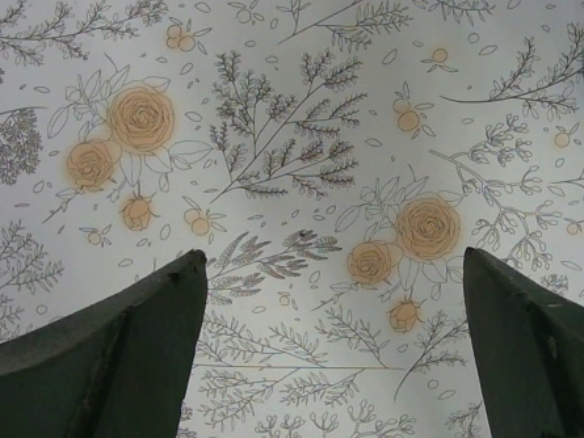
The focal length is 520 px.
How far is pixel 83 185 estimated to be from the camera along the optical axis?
316mm

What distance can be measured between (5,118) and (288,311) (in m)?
0.201

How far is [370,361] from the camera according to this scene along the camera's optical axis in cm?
31.9

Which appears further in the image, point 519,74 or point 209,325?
point 209,325

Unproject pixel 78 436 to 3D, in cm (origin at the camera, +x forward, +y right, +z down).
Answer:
(8.1, -3.2, 3.2)

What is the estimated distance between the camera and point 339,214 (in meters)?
0.308

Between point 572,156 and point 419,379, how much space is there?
0.166m

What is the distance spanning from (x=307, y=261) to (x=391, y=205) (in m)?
0.061

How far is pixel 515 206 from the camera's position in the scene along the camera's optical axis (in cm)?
30.0

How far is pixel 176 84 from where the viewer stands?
0.997ft

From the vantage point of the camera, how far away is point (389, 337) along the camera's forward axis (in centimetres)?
31.6

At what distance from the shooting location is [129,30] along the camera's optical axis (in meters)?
0.302

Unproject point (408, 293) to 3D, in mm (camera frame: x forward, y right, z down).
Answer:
(312, 72, 45)

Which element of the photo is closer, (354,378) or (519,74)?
(519,74)

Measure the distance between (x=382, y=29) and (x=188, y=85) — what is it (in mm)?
118

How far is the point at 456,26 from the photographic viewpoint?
28.9cm

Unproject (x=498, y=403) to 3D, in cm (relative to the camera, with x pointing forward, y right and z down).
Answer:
(11.5, 4.7, 4.2)

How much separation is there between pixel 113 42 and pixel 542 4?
0.252 m

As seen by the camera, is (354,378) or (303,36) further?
(354,378)

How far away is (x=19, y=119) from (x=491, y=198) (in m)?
0.284

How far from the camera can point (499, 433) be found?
0.115 m
